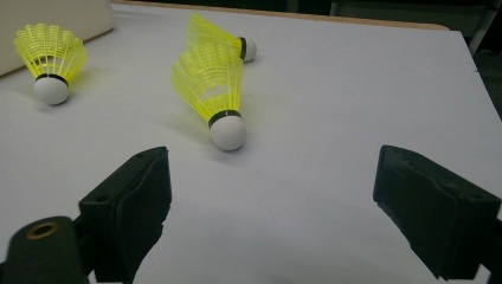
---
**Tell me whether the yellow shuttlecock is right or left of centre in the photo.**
Left

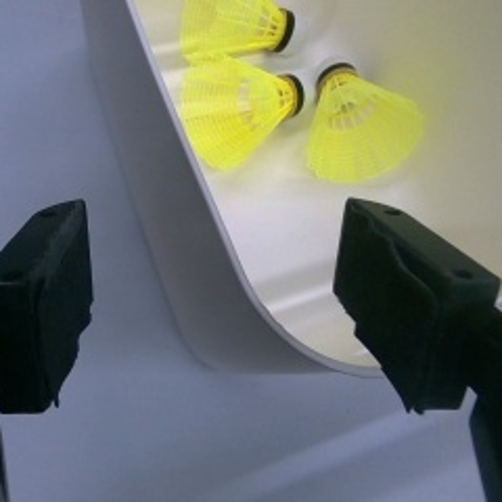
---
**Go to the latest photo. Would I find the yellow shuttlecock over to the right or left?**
Right

